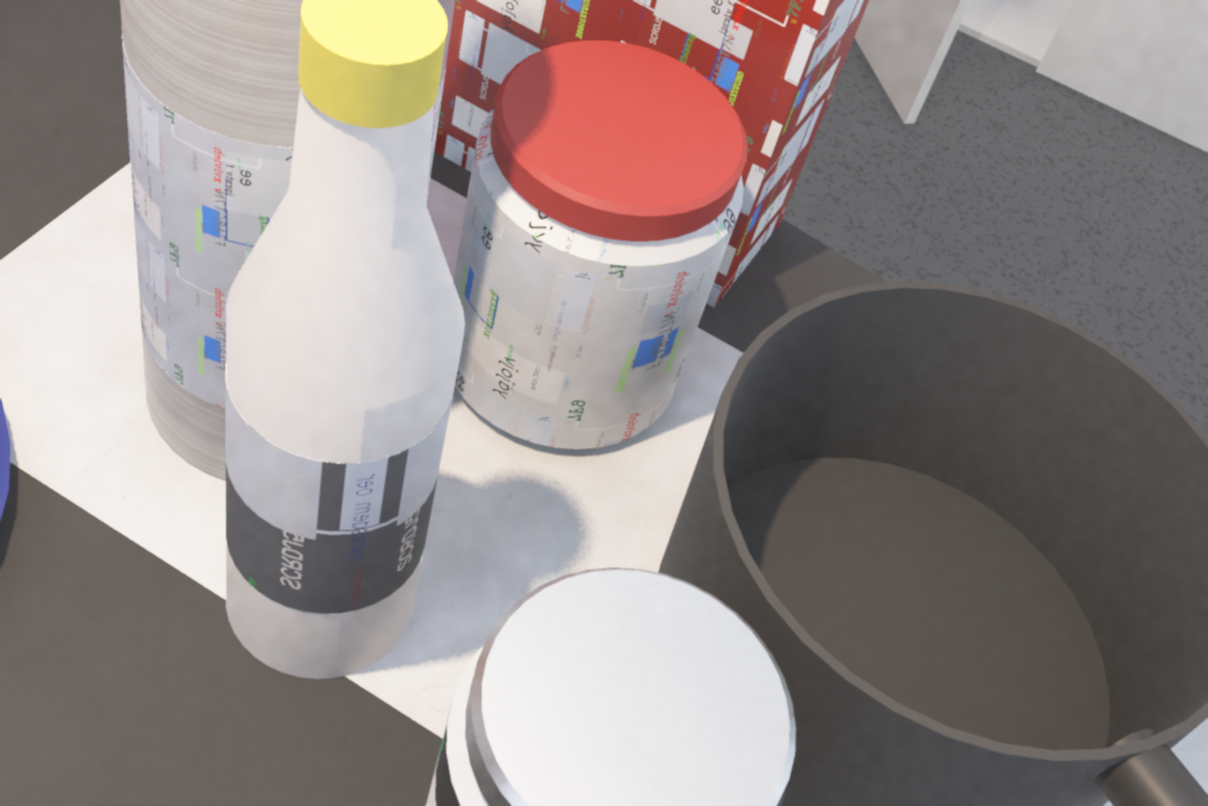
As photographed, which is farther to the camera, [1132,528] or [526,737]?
[1132,528]

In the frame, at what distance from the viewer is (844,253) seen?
1692mm

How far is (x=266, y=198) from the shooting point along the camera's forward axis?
404 millimetres

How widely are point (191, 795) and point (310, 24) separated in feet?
0.791

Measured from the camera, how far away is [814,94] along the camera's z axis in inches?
21.85

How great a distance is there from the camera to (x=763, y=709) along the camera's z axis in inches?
12.89

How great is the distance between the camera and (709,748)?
31.9cm

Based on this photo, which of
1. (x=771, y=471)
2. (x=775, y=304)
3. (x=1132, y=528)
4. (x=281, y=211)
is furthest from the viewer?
(x=775, y=304)

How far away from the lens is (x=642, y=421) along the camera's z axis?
1.776 feet

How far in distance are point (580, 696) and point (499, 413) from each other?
221 millimetres

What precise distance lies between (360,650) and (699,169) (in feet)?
0.598

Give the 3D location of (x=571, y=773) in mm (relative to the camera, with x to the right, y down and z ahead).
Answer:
(-7, 76, 309)

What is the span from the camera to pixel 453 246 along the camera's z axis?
0.596 metres

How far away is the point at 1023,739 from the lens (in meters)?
0.500

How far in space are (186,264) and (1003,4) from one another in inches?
71.75

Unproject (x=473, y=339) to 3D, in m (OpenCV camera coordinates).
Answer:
(-0.045, -0.022, 0.518)

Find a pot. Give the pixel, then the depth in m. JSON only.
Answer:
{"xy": [960, 551], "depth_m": 0.545}

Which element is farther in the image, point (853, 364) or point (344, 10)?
point (853, 364)
